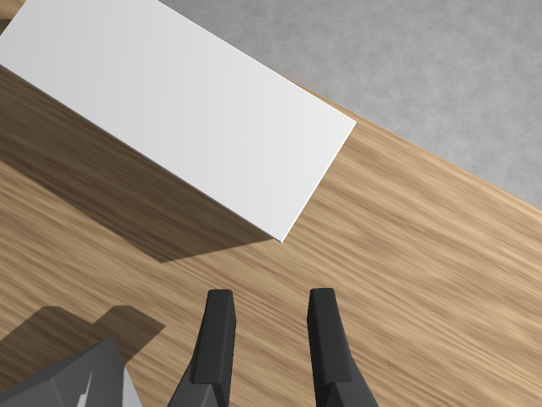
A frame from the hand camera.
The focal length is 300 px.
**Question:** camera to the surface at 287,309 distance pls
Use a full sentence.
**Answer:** The surface at 287,309 is at a depth of 0.206 metres.

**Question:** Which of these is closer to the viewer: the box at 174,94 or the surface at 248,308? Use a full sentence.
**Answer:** Between the box at 174,94 and the surface at 248,308, the one more in the foreground is the box at 174,94.

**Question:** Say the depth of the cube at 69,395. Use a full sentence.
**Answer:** The camera's distance to the cube at 69,395 comes out to 0.152 metres.

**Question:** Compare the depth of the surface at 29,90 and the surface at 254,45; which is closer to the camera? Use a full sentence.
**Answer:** Of the surface at 29,90 and the surface at 254,45, the lower depth value goes to the surface at 29,90.

